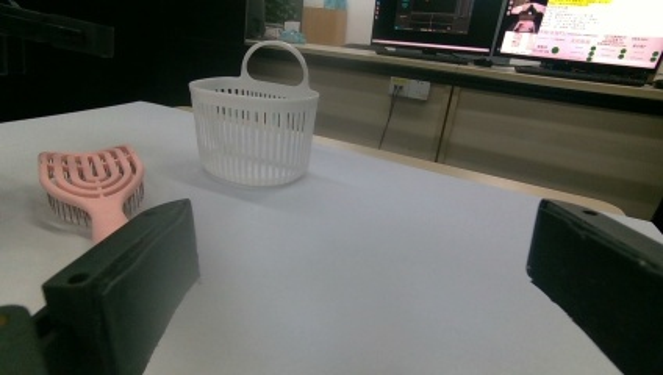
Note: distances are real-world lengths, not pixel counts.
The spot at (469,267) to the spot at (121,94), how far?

119.8 cm.

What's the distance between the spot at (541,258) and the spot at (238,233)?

23.2 cm.

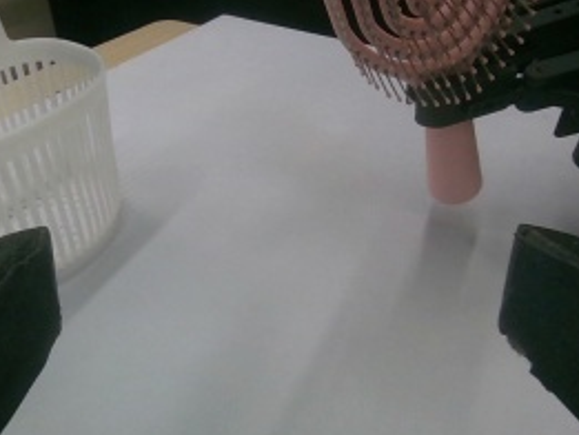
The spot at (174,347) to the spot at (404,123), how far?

28.3 cm.

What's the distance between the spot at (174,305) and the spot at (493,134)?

30.4 cm.

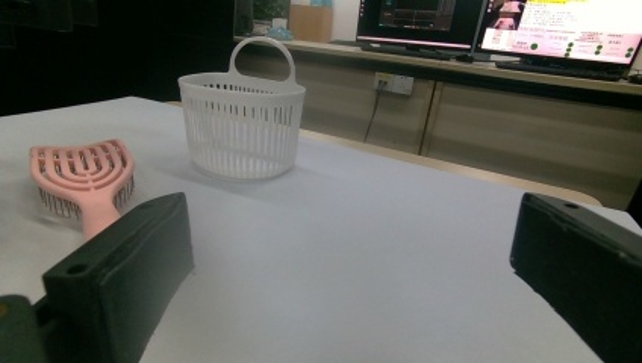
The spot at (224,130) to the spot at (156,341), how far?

20.5 cm.

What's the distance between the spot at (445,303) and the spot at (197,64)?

139.1 cm.

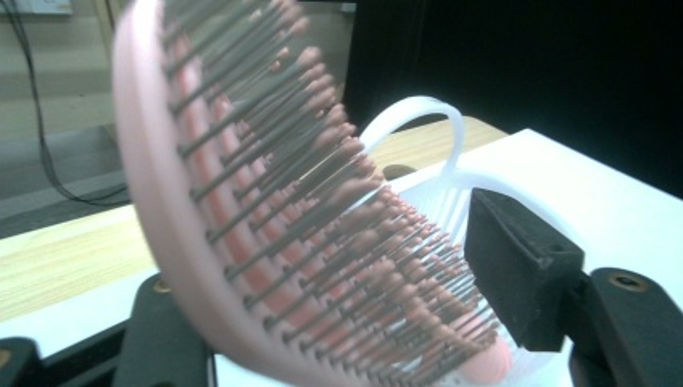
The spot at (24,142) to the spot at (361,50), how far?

109.2 cm.

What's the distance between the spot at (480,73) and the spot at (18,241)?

127.3 cm.

